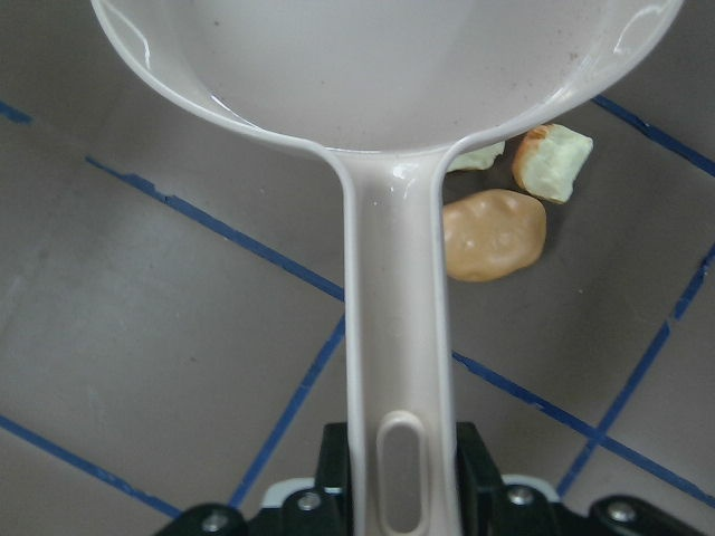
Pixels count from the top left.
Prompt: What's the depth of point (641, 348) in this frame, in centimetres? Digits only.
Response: 44.5

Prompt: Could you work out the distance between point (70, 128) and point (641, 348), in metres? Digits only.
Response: 0.513

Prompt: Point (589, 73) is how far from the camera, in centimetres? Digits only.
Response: 20.7

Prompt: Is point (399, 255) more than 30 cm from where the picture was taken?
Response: nope

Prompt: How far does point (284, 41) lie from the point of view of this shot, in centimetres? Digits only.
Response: 22.4

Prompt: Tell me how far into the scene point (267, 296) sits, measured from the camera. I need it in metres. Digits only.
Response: 0.440

